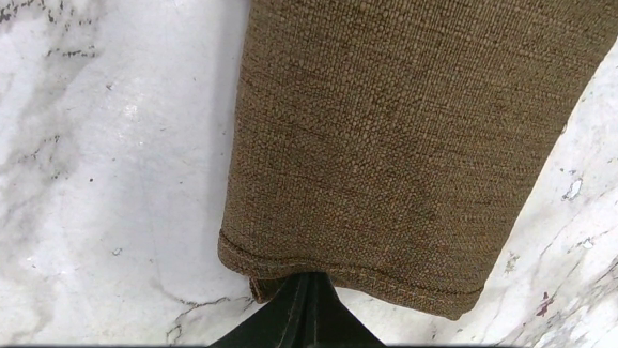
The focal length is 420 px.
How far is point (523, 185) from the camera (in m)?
0.12
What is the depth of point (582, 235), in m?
0.17
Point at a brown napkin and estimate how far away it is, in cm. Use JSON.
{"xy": [410, 90], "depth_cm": 10.2}
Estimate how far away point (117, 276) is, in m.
0.14
